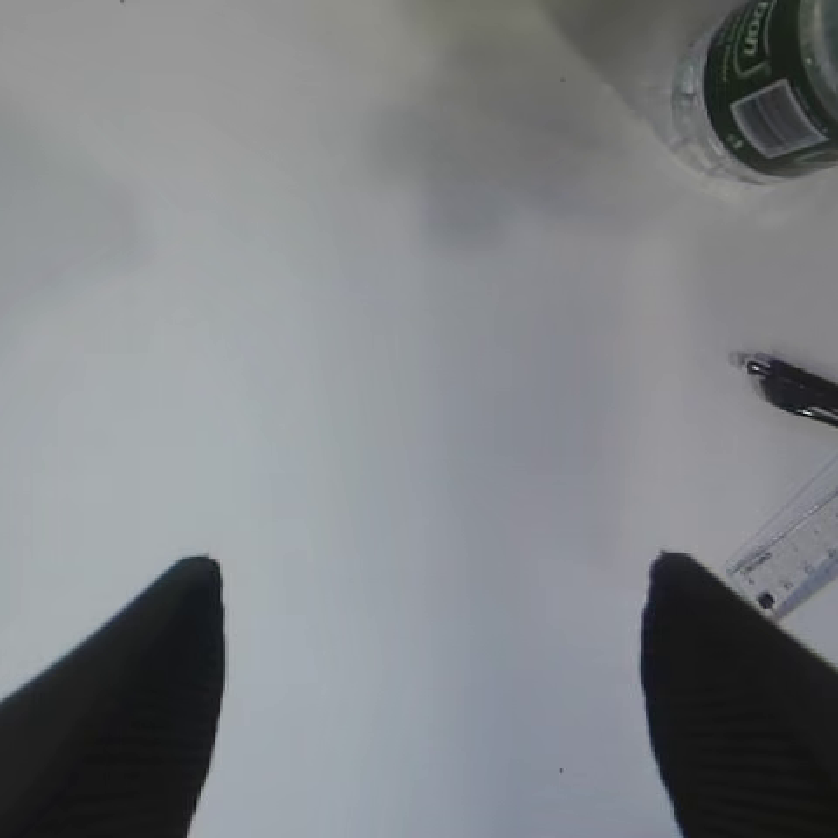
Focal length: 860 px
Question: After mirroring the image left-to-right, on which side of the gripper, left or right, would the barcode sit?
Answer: Left.

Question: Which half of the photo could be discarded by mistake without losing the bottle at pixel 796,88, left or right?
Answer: Left.

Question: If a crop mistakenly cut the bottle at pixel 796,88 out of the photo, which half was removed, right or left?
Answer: Right.

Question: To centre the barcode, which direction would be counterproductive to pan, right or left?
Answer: Left.

